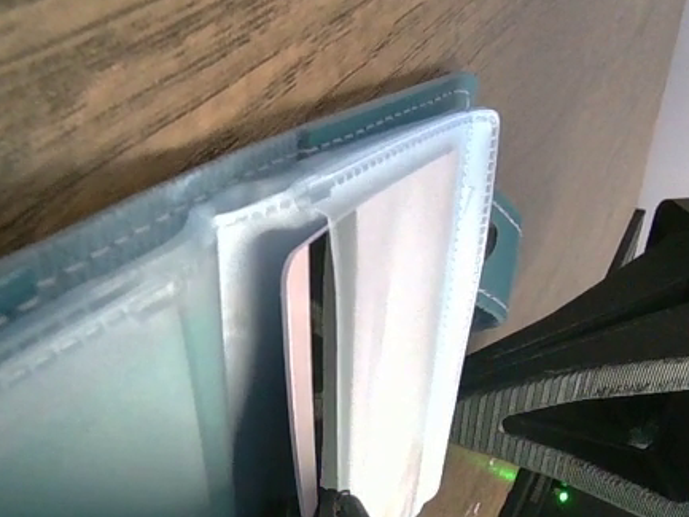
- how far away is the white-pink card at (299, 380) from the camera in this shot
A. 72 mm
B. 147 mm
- A
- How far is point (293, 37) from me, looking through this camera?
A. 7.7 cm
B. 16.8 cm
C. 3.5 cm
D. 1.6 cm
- A
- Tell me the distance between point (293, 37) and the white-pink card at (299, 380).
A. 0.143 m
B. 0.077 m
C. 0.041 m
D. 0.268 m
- C
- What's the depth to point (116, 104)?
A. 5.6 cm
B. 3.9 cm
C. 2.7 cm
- A
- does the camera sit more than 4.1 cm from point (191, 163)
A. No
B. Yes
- B
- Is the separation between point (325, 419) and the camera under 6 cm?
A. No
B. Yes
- A
